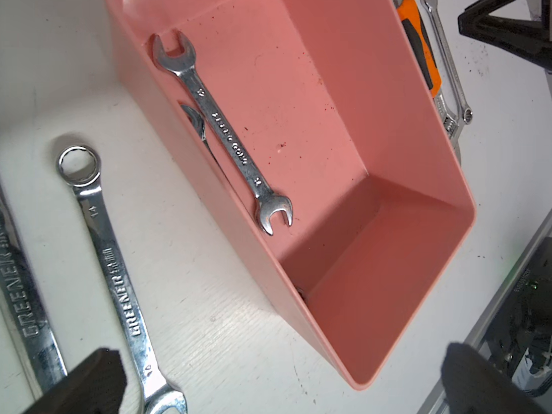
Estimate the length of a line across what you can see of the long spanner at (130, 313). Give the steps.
Real span ≈ 16.1 cm
Opposite edges: (77, 145), (162, 412)
Span in pixels = √((162 − 77)² + (412 − 145)²) = 280 px
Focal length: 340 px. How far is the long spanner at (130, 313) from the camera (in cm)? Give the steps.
Depth = focal length × real span ÷ span in pixels = 340 × 16.1 ÷ 280 = 19.6 cm
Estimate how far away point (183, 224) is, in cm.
22.4
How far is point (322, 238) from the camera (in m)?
0.282
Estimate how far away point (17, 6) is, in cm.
18.1
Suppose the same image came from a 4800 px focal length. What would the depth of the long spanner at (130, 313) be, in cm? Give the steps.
Depth = focal length × real span ÷ span in pixels = 4800 × 16.1 ÷ 280 = 276.0 cm
